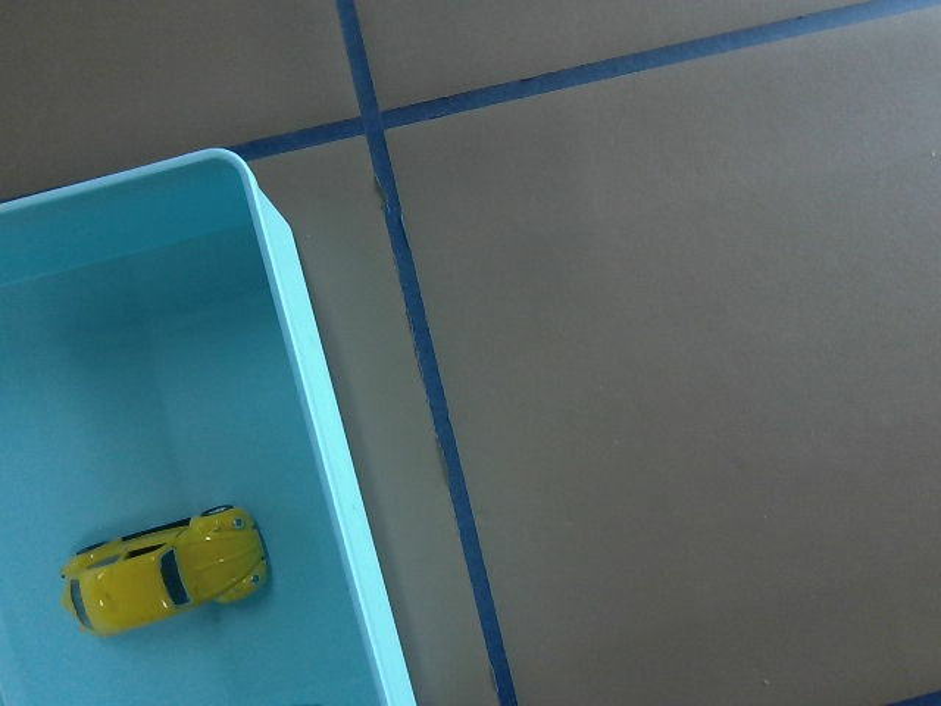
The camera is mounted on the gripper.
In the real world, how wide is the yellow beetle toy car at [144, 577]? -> Around 1.9 inches, I'd say.
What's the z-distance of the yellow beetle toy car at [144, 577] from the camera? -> Close to 13.6 inches.
